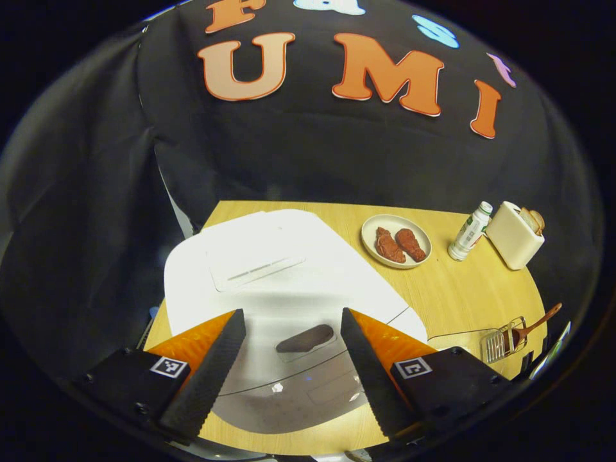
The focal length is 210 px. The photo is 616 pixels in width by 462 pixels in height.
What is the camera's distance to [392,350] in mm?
87

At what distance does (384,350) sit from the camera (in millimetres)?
89

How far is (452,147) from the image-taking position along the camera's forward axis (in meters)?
0.535

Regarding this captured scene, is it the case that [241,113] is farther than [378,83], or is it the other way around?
[241,113]

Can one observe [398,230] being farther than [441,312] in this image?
Yes

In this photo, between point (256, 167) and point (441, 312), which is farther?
point (256, 167)

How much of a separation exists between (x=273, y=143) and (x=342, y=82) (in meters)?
0.306

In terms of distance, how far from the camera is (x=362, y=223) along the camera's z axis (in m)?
0.580

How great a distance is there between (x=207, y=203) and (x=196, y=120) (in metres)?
0.408

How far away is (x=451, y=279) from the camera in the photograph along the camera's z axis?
1.385ft

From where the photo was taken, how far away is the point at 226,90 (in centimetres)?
44.4

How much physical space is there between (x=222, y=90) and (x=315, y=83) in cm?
27.9

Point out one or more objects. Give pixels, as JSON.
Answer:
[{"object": "rice cooker", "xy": [279, 282]}]

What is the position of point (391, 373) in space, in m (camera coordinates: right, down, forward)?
(0.040, 0.073, 0.066)

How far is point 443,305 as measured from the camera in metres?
0.365

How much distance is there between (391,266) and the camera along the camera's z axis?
454 mm

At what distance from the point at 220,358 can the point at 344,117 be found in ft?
2.101

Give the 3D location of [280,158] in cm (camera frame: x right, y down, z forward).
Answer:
(-8.7, -26.4, 61.9)
